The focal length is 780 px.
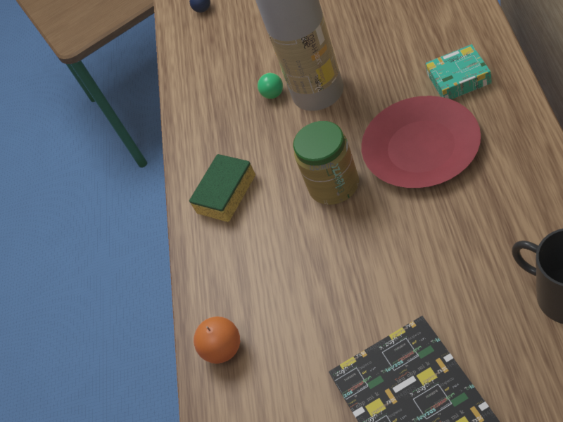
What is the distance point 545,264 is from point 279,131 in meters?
0.486

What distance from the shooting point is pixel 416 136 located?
3.849ft

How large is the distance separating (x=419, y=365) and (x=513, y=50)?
21.96 inches

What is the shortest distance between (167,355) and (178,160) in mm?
771

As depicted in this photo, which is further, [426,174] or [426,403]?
[426,174]

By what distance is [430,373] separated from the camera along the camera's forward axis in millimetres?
940

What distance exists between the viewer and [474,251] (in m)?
1.040

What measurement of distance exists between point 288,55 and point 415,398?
1.776 feet

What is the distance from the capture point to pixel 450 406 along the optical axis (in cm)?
91.0

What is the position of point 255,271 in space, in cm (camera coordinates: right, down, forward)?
(-3.8, 8.7, 111.7)

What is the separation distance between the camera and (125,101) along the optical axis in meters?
2.490

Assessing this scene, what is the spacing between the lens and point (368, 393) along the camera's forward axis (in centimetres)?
94.6

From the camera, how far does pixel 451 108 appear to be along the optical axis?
117.2 cm

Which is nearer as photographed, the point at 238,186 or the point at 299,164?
the point at 299,164

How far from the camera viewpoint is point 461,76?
1187 mm

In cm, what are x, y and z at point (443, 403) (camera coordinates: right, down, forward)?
(19.0, 22.7, 91.4)

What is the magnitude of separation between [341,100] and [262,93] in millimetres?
131

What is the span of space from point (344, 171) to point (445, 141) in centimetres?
17.2

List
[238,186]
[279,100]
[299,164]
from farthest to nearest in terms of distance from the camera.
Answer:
[279,100]
[238,186]
[299,164]

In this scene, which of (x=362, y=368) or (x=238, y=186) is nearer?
(x=362, y=368)

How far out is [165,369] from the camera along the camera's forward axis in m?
1.887

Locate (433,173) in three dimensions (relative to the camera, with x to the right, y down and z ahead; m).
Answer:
(0.220, -0.054, 1.120)

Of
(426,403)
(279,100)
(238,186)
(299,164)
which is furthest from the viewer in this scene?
(279,100)
